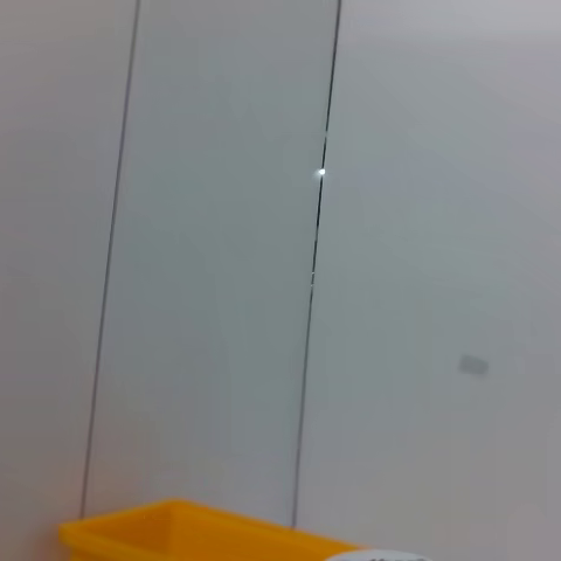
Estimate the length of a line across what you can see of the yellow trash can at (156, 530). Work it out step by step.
Real span: about 18.5 cm
Opposite edges: (59, 530), (300, 530)
Apparent span = 300 - 59 = 241 px
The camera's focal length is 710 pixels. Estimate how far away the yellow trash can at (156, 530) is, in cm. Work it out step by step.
Depth = focal length * real span / apparent span = 710 * 18.5 / 241 = 54.5 cm
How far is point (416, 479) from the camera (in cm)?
81.1
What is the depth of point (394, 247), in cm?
83.8
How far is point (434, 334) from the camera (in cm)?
81.4
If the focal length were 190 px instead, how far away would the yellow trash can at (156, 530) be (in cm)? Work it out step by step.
Depth = focal length * real span / apparent span = 190 * 18.5 / 241 = 14.6 cm
